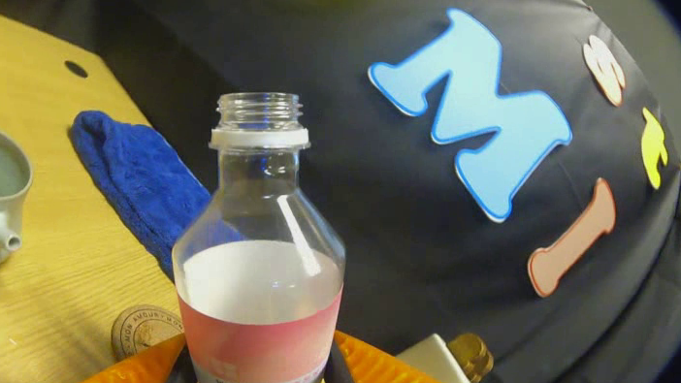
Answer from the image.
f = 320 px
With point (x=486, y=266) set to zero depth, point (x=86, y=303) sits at -36.3 cm.
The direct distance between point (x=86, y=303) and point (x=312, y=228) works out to 20.3 cm.
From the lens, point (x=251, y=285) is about 7.6 cm away.
